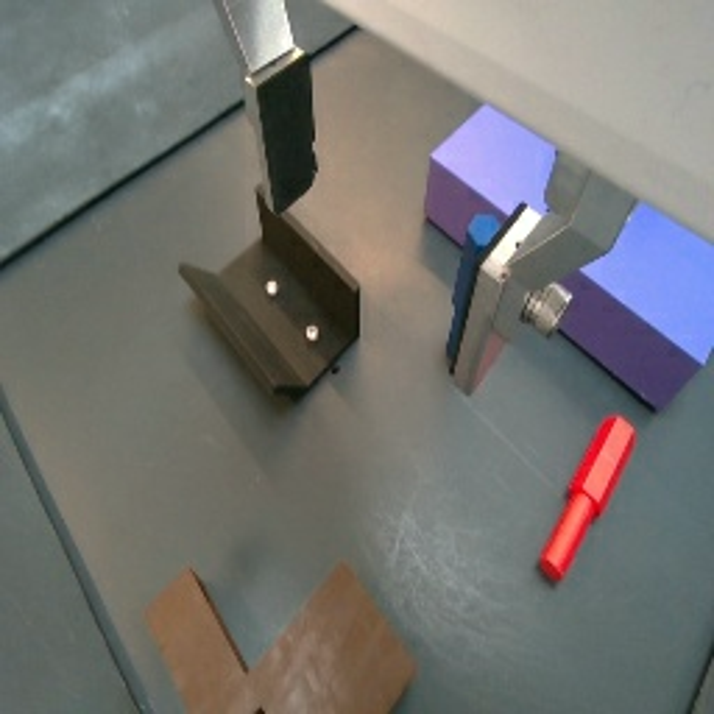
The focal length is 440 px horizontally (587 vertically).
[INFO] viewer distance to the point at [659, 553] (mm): 286
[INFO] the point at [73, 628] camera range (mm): 253
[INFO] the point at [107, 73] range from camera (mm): 424
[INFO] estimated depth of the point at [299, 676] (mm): 231
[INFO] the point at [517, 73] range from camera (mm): 67
